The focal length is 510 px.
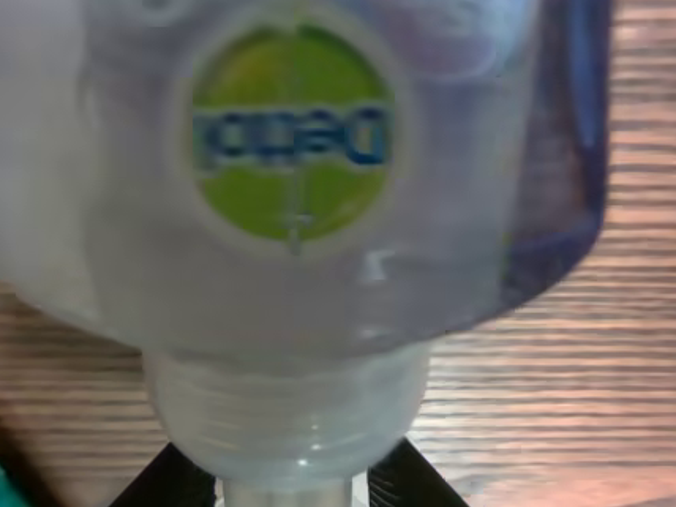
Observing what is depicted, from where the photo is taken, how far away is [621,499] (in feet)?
0.412

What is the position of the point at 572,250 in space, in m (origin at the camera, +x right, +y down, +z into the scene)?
(0.044, -0.001, 0.100)

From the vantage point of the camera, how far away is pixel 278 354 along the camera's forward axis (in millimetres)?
72

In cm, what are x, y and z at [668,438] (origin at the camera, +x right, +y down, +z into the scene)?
(7.5, 4.2, 12.1)

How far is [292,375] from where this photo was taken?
0.072 meters

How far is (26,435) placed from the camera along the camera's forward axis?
10.5cm

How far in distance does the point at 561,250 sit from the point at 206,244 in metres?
0.067

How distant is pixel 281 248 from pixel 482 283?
0.043 meters

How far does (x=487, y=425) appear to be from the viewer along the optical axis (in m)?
0.116

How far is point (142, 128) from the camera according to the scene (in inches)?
2.84

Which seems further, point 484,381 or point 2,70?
point 484,381

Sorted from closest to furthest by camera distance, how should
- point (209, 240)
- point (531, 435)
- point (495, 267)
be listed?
point (209, 240) < point (495, 267) < point (531, 435)

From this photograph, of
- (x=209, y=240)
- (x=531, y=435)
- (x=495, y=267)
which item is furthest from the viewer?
(x=531, y=435)

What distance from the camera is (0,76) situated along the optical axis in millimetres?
78

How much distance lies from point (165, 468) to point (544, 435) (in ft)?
0.281

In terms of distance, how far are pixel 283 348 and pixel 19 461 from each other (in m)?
0.079

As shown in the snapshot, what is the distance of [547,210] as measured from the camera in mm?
97

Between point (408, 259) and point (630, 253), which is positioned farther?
point (630, 253)

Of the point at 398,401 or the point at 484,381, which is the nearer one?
the point at 398,401

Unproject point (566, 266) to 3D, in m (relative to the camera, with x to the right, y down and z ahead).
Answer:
(0.043, 0.002, 0.102)

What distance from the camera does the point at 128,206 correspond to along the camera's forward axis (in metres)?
0.074

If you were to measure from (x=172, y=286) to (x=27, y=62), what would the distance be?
0.138 ft
